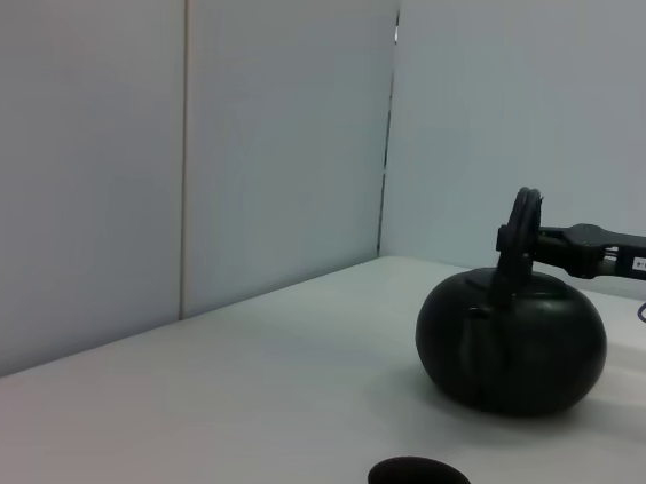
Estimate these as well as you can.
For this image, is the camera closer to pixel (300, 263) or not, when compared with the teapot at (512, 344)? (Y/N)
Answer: N
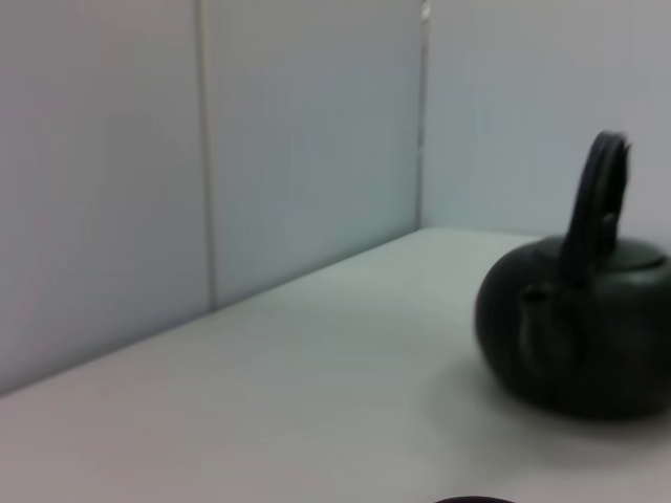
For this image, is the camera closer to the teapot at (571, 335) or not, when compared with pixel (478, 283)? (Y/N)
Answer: Y
